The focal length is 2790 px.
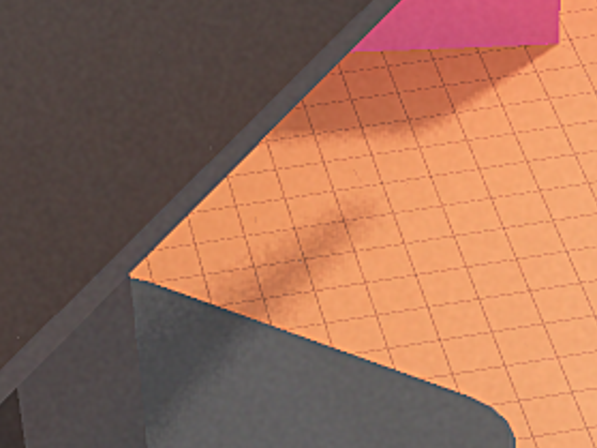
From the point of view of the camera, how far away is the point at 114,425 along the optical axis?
2.641ft

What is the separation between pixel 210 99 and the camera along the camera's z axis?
777 millimetres

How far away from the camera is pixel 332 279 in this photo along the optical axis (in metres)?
0.93

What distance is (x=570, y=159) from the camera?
972mm

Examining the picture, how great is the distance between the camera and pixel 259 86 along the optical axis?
0.80m

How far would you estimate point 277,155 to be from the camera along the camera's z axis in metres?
0.98

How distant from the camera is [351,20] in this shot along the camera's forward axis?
2.760 ft
